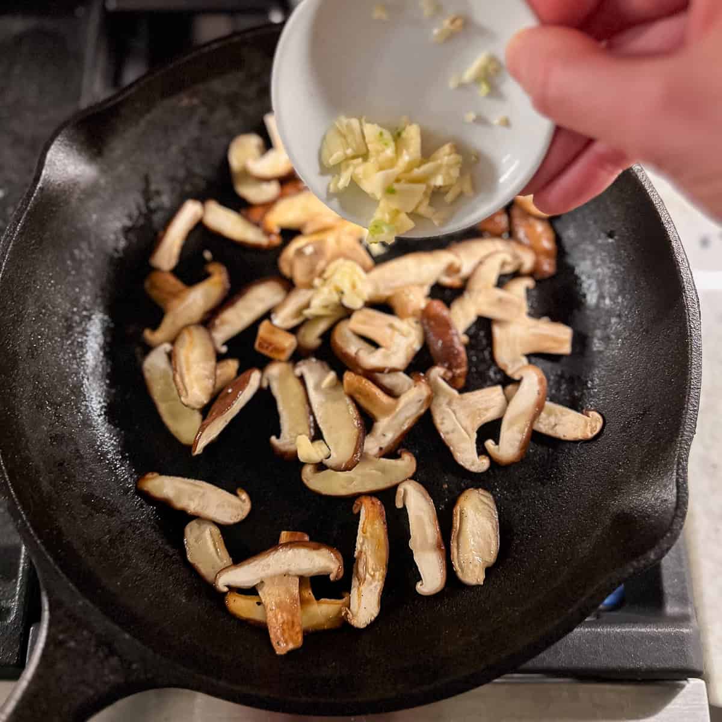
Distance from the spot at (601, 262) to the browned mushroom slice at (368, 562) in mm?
177 millimetres
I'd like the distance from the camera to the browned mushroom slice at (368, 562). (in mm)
405 millimetres
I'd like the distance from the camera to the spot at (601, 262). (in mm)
468 millimetres
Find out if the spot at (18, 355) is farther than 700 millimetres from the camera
no
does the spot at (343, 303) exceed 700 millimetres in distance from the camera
no
